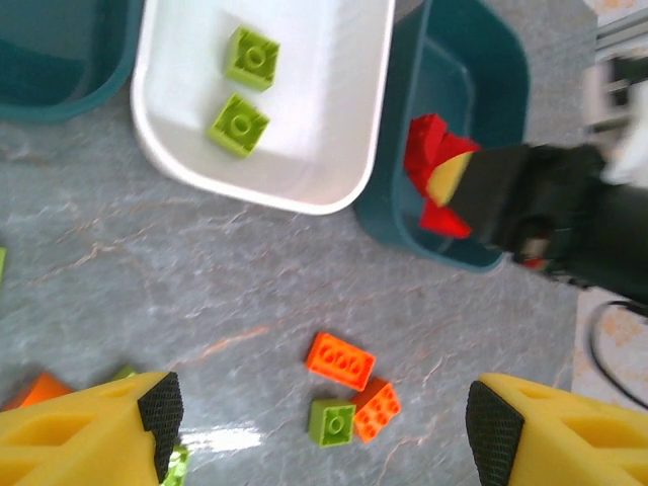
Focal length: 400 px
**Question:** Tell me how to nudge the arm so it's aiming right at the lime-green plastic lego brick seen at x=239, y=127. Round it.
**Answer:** left: 0.06 m, up: 0.02 m

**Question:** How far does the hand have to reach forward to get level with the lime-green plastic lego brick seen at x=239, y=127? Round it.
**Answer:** 0.22 m

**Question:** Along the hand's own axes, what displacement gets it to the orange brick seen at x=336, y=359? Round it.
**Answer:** right: 0.01 m, down: 0.17 m, forward: 0.19 m

